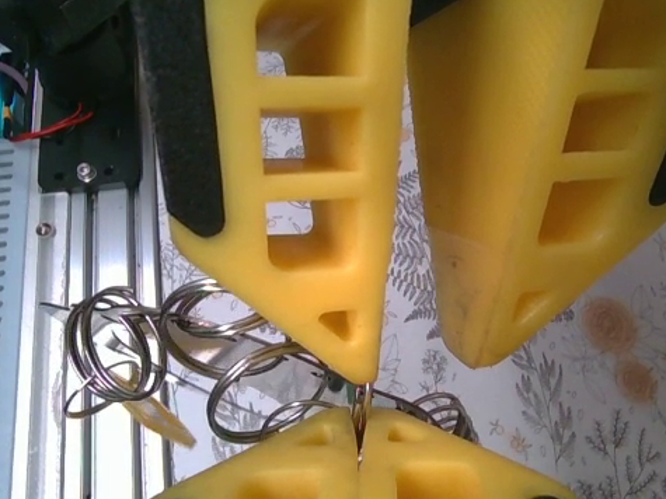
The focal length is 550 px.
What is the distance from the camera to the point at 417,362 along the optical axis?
0.373 meters

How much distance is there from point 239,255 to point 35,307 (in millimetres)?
364

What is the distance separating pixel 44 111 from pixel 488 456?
44.5 cm

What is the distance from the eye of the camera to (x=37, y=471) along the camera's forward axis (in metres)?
0.337

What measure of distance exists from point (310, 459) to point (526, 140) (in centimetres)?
5.0

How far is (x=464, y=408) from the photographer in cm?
36.2

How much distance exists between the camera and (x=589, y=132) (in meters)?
0.071

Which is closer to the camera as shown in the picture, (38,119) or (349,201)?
(349,201)

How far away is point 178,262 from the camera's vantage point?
0.391 metres

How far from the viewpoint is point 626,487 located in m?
0.350

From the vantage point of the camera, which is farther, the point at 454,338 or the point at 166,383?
the point at 166,383

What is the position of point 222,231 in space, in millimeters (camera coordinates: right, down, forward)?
(-12, -2, 62)

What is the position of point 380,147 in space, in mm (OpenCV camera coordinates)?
(5, -12, 62)

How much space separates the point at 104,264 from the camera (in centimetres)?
38.7

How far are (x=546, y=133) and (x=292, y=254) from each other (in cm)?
3.4

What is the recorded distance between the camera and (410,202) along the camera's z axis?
420 millimetres

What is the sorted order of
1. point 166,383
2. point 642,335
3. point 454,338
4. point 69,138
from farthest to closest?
point 69,138 > point 642,335 > point 166,383 > point 454,338

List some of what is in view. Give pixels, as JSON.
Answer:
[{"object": "keyring", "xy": [264, 387]}, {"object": "orange-yellow tag", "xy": [160, 421]}]
